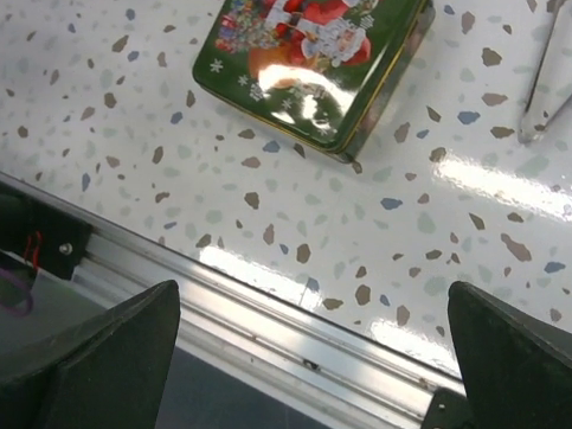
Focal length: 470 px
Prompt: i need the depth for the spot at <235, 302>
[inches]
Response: 18.7

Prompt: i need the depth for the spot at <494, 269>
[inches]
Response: 15.3

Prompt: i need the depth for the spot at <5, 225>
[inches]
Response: 20.8

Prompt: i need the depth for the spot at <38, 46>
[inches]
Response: 24.2

